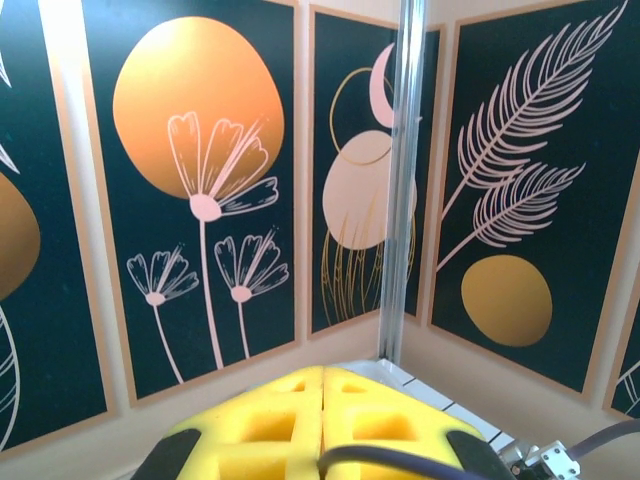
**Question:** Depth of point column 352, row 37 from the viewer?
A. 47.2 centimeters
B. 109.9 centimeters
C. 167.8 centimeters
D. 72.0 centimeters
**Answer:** D. 72.0 centimeters

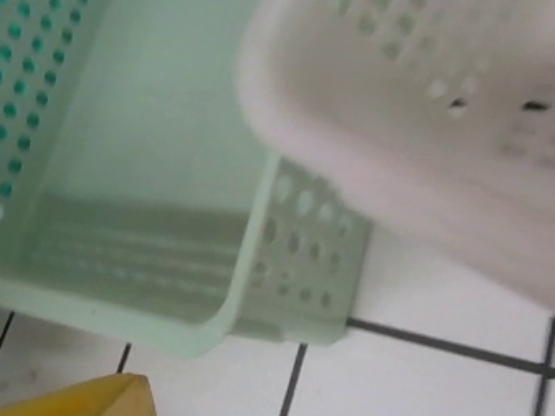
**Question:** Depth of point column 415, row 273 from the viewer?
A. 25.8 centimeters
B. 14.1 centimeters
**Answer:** A. 25.8 centimeters

